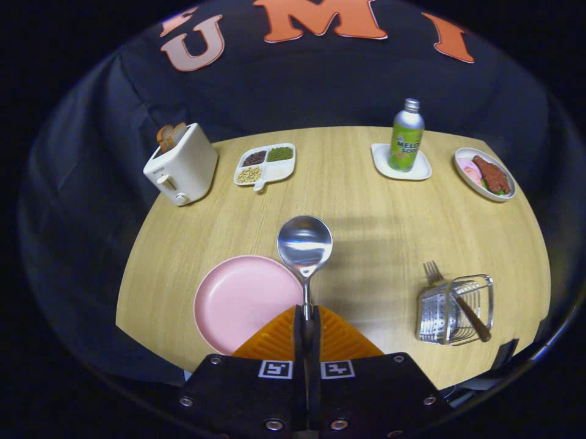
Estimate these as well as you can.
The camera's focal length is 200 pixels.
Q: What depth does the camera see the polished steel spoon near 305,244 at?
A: The polished steel spoon near 305,244 sits about 14.4 cm away.
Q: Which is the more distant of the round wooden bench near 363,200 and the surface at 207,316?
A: The round wooden bench near 363,200 is deeper.
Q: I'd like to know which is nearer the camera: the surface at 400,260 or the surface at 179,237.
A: That's the surface at 400,260.
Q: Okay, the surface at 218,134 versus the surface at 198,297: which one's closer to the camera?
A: The surface at 198,297 is the nearer one.
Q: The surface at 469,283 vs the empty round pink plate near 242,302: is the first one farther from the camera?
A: No
